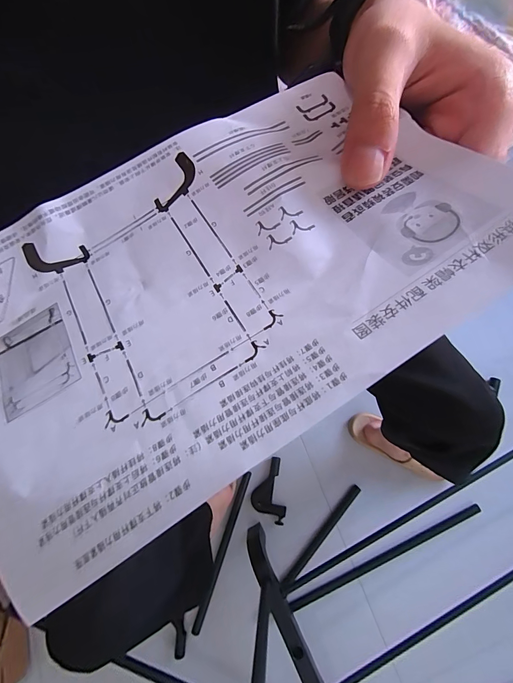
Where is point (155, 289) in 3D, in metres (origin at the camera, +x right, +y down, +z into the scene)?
(-0.038, -0.021, 0.125)

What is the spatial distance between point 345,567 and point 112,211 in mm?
1035

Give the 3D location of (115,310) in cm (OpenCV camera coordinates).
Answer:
(-5.3, -1.3, 12.6)

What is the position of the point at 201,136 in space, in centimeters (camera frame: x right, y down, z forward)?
(-2.5, -9.4, 14.2)

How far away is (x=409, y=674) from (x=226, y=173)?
47.33 inches

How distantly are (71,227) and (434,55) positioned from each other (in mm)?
168

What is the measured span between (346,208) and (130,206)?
9.1 centimetres

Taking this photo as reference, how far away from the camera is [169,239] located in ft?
0.432

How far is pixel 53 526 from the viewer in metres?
0.100

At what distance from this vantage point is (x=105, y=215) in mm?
140

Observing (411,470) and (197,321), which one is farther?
(411,470)

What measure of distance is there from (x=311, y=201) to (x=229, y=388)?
0.079 meters

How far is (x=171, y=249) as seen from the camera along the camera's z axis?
5.11 inches

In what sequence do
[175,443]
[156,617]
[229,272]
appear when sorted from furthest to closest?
[156,617], [229,272], [175,443]

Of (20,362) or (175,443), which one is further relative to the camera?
(20,362)

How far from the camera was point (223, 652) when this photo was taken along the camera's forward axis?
2.939 ft

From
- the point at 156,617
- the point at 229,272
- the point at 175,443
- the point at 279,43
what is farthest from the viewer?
the point at 156,617

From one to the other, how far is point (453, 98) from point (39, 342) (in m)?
0.186

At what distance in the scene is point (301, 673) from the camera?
76.7 cm

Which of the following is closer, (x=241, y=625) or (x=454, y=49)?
(x=454, y=49)

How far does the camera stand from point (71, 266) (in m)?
0.138

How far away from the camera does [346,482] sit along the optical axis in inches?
36.89

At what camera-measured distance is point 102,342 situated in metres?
0.122
